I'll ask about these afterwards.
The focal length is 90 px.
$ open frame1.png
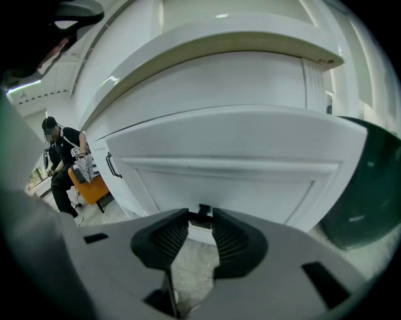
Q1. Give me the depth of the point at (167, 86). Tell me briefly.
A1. The point at (167, 86) sits about 13.1 cm away.

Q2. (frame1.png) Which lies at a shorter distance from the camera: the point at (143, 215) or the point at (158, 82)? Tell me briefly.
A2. The nearer one is the point at (158, 82).

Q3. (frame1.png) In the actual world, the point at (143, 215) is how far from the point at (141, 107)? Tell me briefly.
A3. Straight line: 56.7 cm.

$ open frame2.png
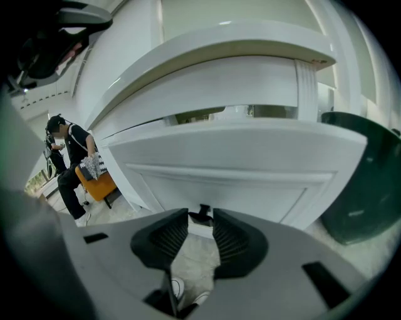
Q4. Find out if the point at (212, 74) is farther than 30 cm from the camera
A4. No

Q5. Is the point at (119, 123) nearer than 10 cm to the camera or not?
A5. No

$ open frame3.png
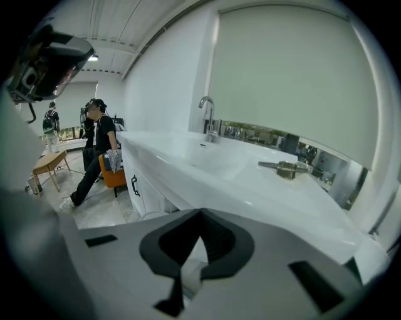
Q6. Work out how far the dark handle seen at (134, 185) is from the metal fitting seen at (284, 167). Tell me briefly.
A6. Somewhere around 67.2 cm.

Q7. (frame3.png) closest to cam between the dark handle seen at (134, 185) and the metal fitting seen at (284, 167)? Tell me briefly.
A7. Closer: the metal fitting

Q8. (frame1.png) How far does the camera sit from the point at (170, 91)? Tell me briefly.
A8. It's roughly 13.5 cm from the lens.

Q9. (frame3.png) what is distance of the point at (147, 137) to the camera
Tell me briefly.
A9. Estimated at 54.1 cm.

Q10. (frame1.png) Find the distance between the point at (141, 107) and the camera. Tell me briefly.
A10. About 16.4 cm.

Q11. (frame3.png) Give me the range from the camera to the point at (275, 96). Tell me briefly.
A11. Its depth is about 46.5 cm.

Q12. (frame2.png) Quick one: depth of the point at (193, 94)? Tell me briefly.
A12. Estimated at 15.6 cm.

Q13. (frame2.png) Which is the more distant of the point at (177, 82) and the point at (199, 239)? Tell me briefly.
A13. The point at (199, 239) is farther.

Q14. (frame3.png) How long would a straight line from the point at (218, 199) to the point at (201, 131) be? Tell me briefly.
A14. 86.3 cm or so.

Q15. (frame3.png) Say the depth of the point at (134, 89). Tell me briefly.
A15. That's 148.3 cm.

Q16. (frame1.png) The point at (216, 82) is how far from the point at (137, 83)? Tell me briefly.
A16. About 15.9 cm apart.

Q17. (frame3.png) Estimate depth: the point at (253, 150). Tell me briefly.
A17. Looks like 46.9 cm.

